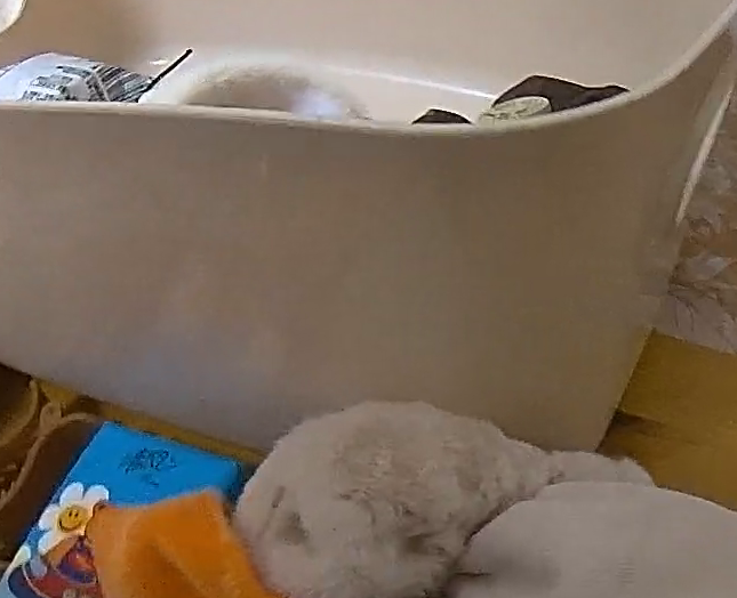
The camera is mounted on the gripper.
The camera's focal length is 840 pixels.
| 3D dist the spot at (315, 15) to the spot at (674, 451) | 0.235 m. |
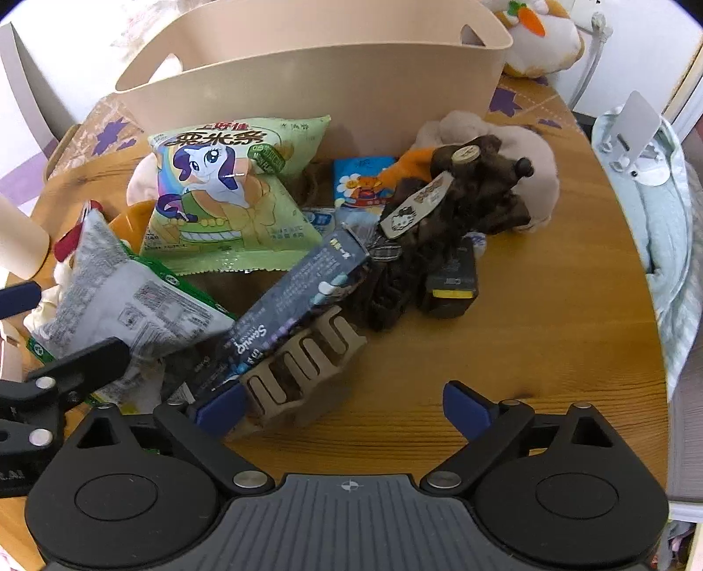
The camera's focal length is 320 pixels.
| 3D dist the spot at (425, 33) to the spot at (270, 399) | 0.386 m. |
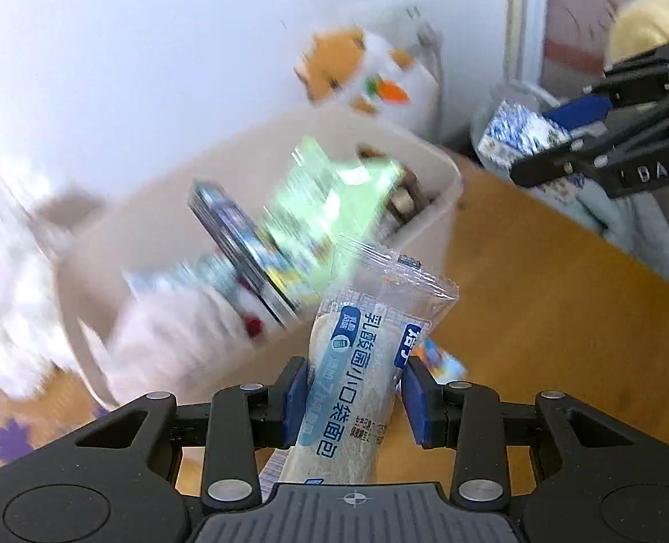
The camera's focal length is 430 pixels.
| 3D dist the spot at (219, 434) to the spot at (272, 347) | 0.151 m. |
